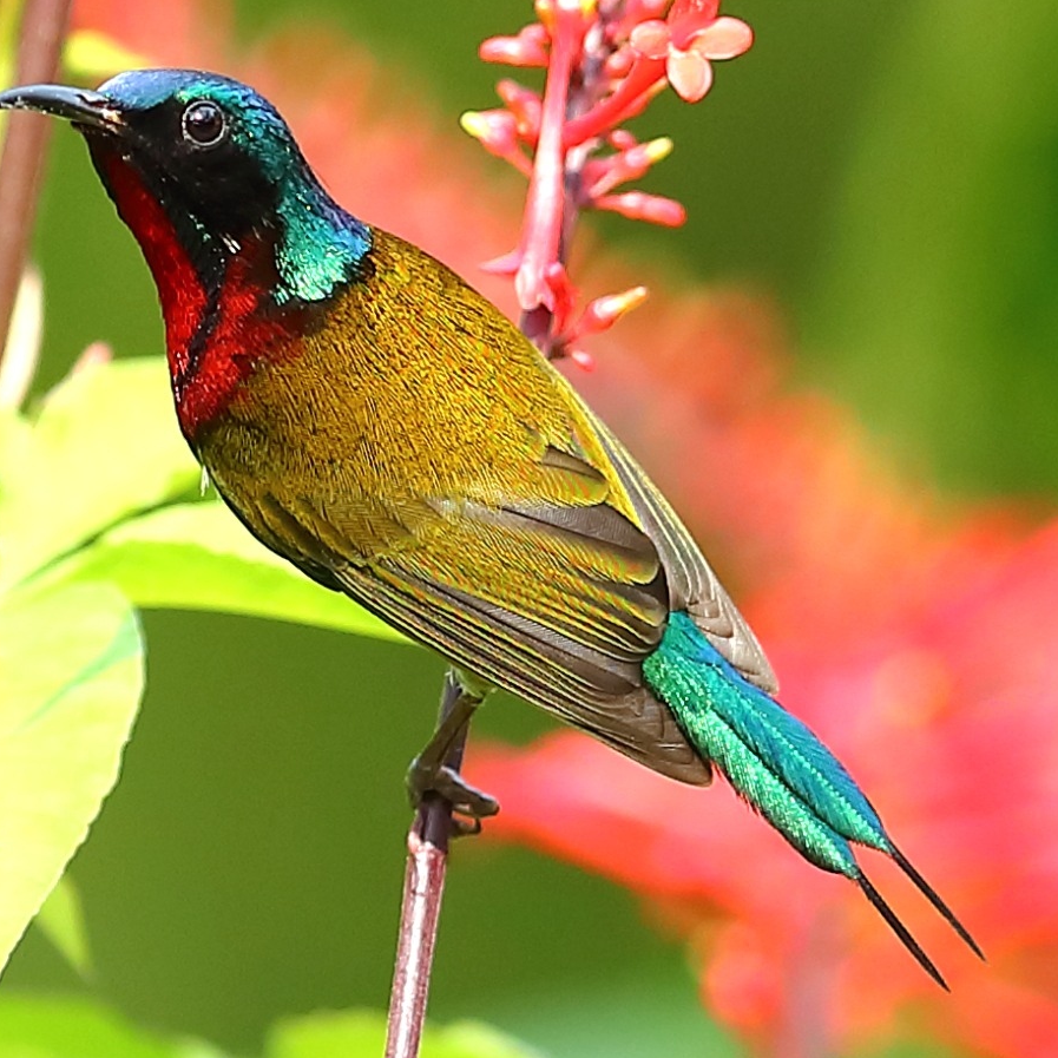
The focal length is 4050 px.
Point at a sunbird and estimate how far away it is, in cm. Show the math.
Position in the image: (438, 470)
Opposite edges: (66, 90), (935, 977)
Apparent size = √((935 - 66)² + (977 - 90)²) = 1242 px
True size ≈ 9.2 cm
Distance from the camera = focal length × true size / apparent size = 4050 × 9.2 / 1242 = 30.0 cm
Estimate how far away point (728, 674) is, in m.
0.30
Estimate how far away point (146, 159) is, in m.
0.31
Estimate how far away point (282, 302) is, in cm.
30.6
